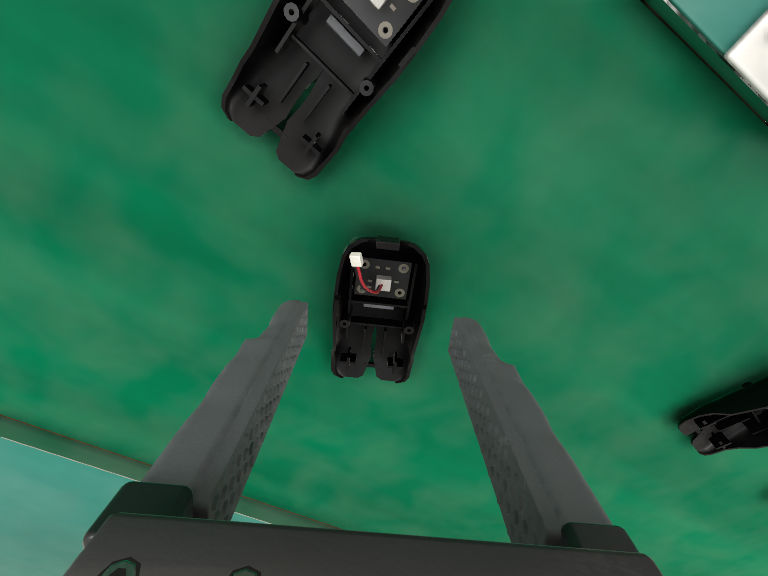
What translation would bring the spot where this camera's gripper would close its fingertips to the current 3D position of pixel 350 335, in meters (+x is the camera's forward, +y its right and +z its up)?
(0.049, -0.017, -0.010)

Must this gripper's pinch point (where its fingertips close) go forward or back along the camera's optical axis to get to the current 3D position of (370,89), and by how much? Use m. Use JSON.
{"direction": "back", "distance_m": 0.029}

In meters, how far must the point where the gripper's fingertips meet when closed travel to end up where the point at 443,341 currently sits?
0.067

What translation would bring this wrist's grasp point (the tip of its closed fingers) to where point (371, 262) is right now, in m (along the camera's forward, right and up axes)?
(0.016, -0.004, 0.029)

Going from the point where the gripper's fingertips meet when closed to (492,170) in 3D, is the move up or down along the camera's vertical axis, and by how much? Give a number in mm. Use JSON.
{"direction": "up", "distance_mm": 69}

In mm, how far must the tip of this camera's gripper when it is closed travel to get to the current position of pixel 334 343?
42

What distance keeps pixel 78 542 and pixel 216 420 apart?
38.0cm

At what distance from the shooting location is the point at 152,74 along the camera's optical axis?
0.153m

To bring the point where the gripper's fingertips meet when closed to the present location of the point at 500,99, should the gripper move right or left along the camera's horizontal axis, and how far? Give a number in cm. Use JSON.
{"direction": "right", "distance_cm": 4.9}

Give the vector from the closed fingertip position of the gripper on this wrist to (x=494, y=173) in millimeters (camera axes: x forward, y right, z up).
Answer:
(3, 51, 68)

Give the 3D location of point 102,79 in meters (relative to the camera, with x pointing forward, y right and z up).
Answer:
(0.154, -0.113, 0.084)

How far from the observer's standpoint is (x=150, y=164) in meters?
0.171

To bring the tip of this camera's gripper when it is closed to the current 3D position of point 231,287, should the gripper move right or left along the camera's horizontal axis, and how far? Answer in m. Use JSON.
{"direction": "left", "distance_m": 0.080}

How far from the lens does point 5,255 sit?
19.7 cm

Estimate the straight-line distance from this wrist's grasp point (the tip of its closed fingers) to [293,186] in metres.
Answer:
0.075

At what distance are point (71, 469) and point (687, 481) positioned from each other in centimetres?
45.3

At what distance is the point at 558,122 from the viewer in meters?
0.159

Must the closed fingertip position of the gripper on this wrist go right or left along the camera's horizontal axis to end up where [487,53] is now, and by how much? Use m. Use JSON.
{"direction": "right", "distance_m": 0.042}

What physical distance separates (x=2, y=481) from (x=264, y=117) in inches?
13.45

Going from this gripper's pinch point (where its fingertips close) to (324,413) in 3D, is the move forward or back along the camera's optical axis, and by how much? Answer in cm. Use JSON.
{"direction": "forward", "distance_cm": 8.8}
